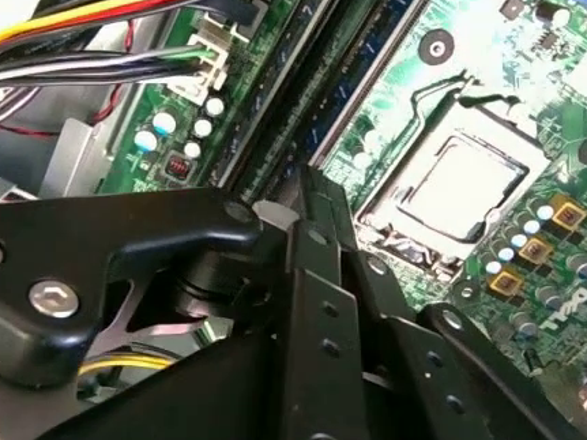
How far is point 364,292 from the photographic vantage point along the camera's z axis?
0.120 metres

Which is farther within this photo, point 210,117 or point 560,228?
point 560,228

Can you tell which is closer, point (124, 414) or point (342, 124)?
point (124, 414)

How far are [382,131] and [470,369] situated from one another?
105mm

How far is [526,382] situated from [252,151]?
116 millimetres

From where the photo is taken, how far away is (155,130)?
188mm

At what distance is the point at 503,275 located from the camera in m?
0.223

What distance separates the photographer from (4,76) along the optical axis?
128 mm

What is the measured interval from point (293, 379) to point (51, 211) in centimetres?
4.8

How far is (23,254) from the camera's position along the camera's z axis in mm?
77

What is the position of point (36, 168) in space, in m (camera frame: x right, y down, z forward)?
(-0.104, -0.021, 0.213)

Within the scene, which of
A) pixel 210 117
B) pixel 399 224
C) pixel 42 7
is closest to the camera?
pixel 42 7

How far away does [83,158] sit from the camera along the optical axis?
0.672 ft

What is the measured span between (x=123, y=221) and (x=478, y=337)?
0.082 metres

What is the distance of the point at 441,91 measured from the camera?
0.625 feet

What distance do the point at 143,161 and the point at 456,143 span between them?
0.114 metres

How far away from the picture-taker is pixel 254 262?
113mm

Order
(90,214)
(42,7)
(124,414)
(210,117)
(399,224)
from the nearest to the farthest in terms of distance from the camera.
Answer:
(124,414) < (90,214) < (42,7) < (210,117) < (399,224)

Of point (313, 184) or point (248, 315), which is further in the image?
point (313, 184)

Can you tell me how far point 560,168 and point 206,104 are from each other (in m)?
0.134

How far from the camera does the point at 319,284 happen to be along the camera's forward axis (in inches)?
4.02

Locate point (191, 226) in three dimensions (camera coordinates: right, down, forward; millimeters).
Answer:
(-20, 1, 105)

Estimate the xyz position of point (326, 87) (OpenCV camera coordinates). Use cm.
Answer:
(1.1, -4.5, 18.6)
